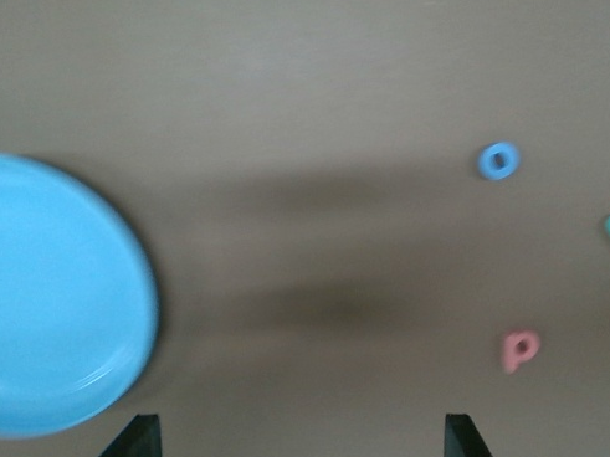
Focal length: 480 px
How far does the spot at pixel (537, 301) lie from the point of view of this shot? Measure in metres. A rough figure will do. The camera is 0.36 metres from the spot at pixel (537, 301).
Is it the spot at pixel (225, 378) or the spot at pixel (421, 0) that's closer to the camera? The spot at pixel (421, 0), I think.
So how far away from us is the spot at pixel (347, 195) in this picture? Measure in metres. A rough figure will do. The camera is 0.34 metres from the spot at pixel (347, 195).
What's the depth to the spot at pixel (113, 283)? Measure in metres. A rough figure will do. Approximately 0.34 metres.
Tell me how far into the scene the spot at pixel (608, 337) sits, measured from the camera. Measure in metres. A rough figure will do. About 0.37 metres from the camera.
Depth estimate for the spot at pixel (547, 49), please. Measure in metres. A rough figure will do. It's 0.32 metres away.
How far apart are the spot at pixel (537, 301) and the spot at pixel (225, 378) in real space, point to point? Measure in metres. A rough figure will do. Looks like 0.25 metres.
